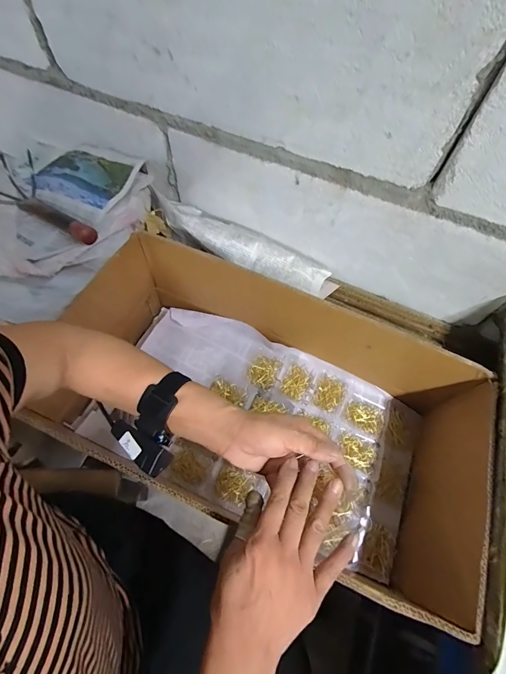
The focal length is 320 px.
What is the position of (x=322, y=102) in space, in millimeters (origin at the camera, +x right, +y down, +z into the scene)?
(85, -287, 388)

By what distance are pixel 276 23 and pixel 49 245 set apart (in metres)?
0.426

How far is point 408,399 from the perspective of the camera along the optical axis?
0.608 meters

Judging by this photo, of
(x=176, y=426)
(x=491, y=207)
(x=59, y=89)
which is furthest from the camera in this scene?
(x=59, y=89)

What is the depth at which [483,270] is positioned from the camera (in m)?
0.476

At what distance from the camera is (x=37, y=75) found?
1.757 ft

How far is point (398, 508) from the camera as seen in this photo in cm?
53.2

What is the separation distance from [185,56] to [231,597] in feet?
1.980

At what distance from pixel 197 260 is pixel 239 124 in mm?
206

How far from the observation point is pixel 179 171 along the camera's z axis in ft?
1.869

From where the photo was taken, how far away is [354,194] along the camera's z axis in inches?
18.32

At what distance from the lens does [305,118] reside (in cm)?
41.1

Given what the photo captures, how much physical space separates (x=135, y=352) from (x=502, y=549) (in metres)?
0.449

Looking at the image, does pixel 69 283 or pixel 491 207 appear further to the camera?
pixel 69 283

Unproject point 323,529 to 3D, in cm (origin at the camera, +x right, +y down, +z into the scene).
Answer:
(6.4, 17.3, 28.9)

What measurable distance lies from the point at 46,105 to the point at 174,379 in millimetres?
621

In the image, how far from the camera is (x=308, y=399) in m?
0.613

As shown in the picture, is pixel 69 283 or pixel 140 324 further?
pixel 140 324

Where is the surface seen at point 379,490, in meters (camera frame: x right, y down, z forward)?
(0.216, 0.261, 0.547)

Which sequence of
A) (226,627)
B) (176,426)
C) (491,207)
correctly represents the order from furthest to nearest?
(491,207), (176,426), (226,627)

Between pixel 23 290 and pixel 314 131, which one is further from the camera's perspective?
pixel 23 290

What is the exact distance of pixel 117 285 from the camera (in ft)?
1.856

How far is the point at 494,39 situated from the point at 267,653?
552 mm
